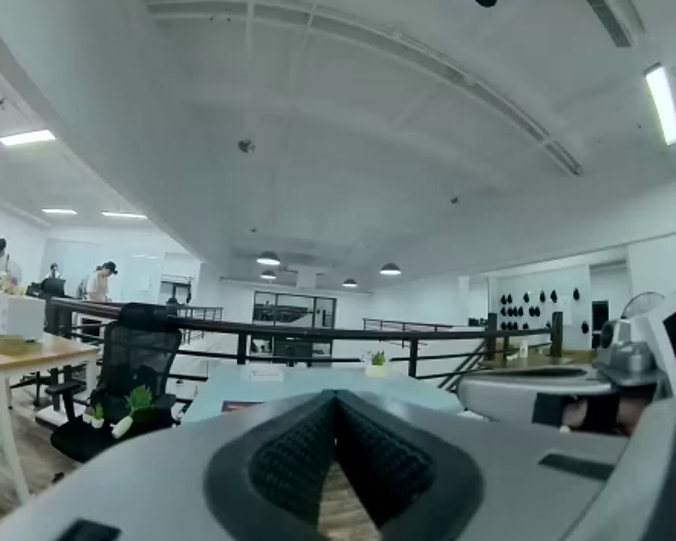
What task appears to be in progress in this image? Unclear; no object is visibly being handled.
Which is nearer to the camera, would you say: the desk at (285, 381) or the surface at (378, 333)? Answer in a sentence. Out of the desk at (285, 381) and the surface at (378, 333), closest to the camera is the desk at (285, 381).
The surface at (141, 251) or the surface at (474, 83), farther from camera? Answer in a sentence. As for the surface at (141, 251) and the surface at (474, 83), the farther away is the surface at (141, 251).
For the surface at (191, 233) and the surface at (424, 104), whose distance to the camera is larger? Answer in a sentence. Between the surface at (424, 104) and the surface at (191, 233), the one that lies farther from the camera is the surface at (191, 233).
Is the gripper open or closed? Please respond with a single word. Closed
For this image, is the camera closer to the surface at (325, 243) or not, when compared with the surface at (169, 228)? No.
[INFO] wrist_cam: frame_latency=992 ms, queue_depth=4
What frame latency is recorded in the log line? 992 ms
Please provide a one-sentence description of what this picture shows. A wide-angle view from a gripper-mounted camera shows a bright, white-walled indoor workspace with desks, a black mesh office chair, small green plants, dark railings and people in the background.
